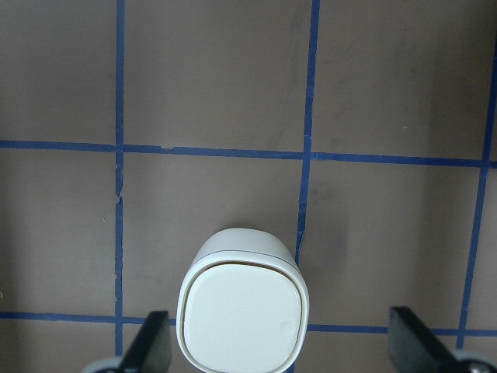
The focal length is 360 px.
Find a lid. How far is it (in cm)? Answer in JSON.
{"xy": [242, 315], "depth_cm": 35.0}
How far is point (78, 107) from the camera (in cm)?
45.3
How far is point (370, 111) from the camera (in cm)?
45.7
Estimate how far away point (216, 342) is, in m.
0.35
